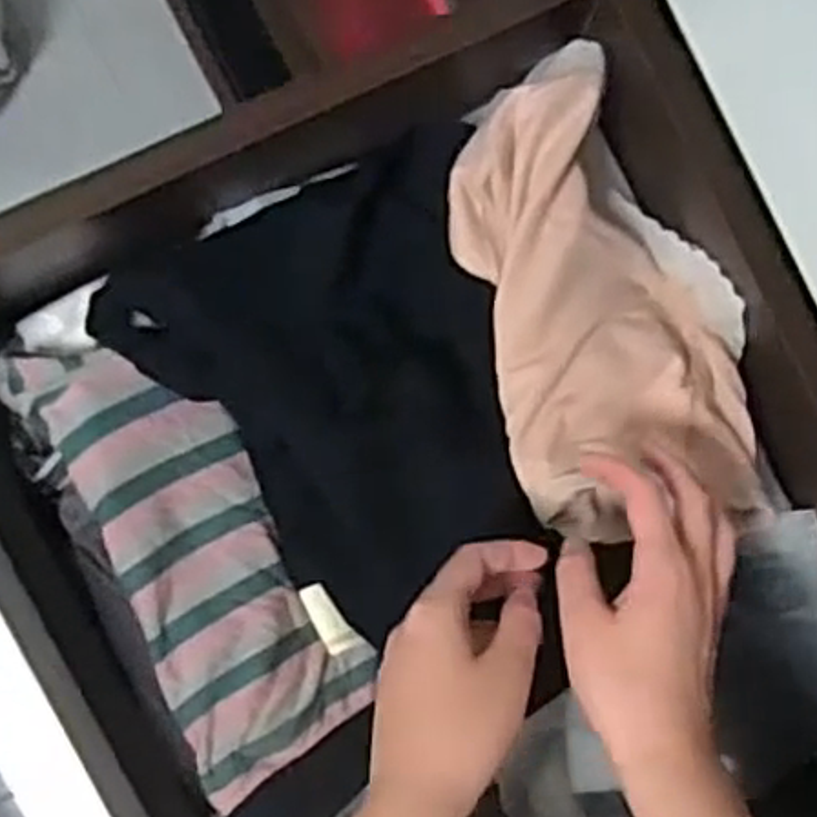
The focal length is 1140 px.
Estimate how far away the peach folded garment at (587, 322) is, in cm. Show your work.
Endpoints: (590, 43), (725, 511)
Physical span ~ 24.7 cm
Apparent span = sqrt((725 - 590)**2 + (511 - 43)**2) = 487 px
Distance from the camera = focal length * physical span / apparent span = 1140 * 24.7 / 487 = 57.8 cm
